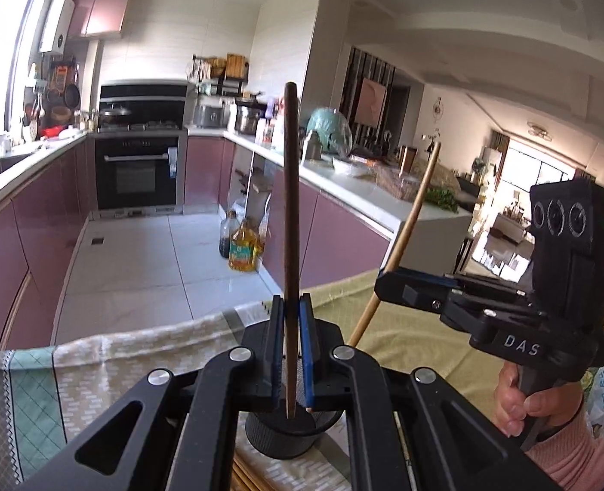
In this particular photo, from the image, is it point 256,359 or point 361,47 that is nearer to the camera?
point 256,359

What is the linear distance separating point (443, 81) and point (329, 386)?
15.991 ft

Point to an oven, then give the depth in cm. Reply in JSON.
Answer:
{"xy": [137, 171], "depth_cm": 184.2}

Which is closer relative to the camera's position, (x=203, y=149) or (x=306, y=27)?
(x=306, y=27)

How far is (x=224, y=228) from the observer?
173.3 centimetres

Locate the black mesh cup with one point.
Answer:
[281,433]

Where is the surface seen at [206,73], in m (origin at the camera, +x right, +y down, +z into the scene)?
(-0.919, -1.682, 2.073)

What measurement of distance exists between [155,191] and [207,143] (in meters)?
0.613

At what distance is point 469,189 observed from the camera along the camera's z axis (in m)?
2.375

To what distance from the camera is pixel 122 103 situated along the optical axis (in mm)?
1734

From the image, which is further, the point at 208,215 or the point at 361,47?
the point at 361,47

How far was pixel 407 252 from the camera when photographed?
809 millimetres

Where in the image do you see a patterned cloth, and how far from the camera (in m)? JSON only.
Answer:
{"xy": [115, 369], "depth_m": 0.252}

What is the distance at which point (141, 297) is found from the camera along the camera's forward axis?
1.282 metres

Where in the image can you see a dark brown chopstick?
[291, 214]

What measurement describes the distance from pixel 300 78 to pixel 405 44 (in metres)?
2.206

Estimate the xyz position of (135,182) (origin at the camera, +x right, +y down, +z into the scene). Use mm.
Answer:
(-1409, -522, 1879)

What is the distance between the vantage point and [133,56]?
1.637 meters

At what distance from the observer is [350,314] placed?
470 mm

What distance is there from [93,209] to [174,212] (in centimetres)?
78.3

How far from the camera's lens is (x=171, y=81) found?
75.56 inches
